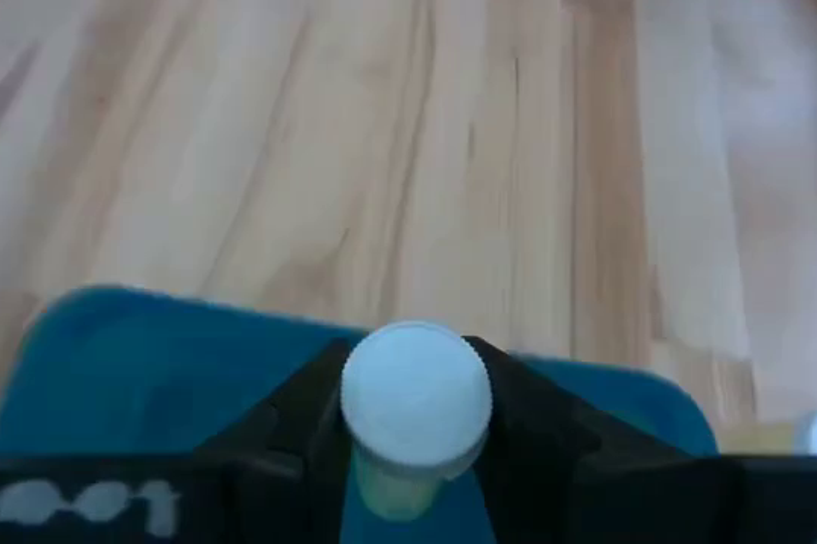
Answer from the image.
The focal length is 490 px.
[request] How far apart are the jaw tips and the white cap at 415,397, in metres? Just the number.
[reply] 0.028
